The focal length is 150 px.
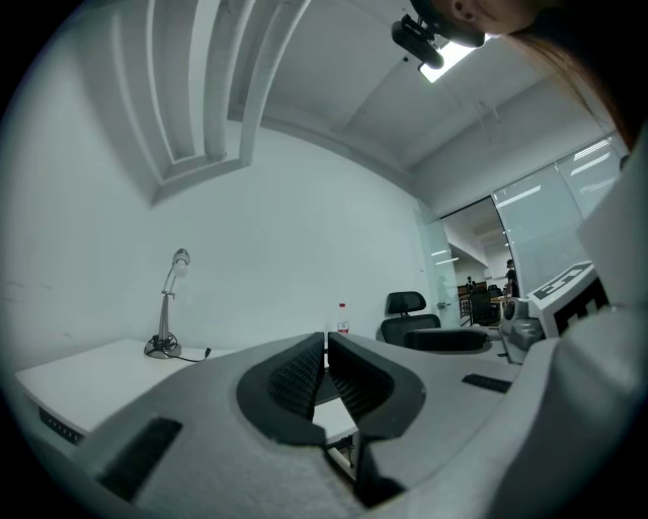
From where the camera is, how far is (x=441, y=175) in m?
2.28

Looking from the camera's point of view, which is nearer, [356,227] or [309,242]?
[309,242]

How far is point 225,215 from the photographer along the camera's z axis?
760mm

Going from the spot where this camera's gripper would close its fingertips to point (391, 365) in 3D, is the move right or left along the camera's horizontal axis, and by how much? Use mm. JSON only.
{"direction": "right", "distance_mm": 21}

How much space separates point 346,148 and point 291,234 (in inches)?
67.10

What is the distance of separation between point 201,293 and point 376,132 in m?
3.06

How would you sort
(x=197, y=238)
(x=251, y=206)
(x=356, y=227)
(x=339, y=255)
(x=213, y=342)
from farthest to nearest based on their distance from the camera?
1. (x=356, y=227)
2. (x=339, y=255)
3. (x=251, y=206)
4. (x=197, y=238)
5. (x=213, y=342)

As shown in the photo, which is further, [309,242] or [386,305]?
[386,305]

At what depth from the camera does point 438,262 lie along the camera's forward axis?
1.81 metres

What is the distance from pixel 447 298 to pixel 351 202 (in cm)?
179.5

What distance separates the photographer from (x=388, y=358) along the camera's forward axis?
6.2 cm

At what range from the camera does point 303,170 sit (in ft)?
3.64

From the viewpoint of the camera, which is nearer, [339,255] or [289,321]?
[289,321]

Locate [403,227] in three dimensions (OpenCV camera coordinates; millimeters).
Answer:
(880, -349, 1587)

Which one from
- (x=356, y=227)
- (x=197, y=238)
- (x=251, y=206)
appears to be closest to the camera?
(x=197, y=238)

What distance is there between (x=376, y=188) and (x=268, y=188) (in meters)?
1.16

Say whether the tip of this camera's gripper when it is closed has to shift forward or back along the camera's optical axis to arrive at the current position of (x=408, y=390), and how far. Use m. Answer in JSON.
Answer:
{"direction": "back", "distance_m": 0.068}

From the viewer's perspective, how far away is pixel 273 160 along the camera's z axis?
100.5cm

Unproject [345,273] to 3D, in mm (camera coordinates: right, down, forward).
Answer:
(144, 101, 1047)

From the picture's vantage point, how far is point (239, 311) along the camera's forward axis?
0.68 meters

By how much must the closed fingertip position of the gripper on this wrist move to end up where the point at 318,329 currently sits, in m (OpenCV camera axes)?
(-0.047, 0.368, 0.742)

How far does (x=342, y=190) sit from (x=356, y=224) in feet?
1.11

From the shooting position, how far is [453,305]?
1731 millimetres

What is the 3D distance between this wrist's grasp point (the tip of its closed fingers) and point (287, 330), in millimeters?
771

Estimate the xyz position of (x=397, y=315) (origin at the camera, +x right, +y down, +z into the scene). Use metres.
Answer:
(0.610, 0.483, 1.174)

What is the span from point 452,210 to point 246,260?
10.245 ft

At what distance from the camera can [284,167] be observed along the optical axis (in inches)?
40.59
